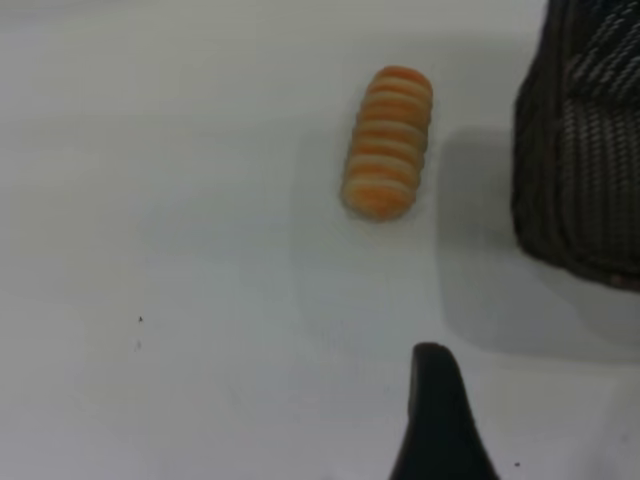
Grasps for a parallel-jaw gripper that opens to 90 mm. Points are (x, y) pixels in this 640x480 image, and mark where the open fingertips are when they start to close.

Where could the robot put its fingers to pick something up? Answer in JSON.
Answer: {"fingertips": [[340, 136], [434, 156]]}

